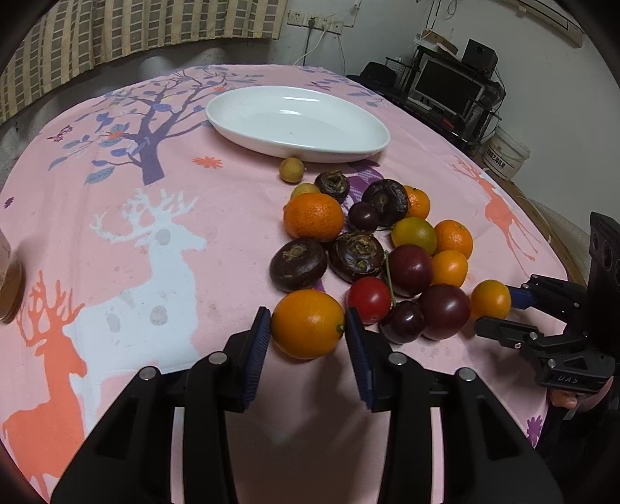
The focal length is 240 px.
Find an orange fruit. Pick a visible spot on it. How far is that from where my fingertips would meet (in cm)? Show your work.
Where the fingertips would meet: at (306, 317), depth ≈ 13.1 cm
Orange fruit: at (306, 319), depth ≈ 10.8 cm
Ahead = object depth − fingertip depth = 10.8 − 13.1 = -2.3 cm
Right of the fingertips ≈ 0.0 cm
Down from the fingertips ≈ -0.5 cm
Total distance = √(ahead² + right² + down²) = √((-2.3)² + 0.0² + (-0.5)²) = 2.4 cm
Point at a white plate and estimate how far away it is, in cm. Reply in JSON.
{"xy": [281, 121], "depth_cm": 30.7}
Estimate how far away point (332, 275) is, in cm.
17.3
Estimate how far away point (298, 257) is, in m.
0.148
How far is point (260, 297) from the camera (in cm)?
15.1
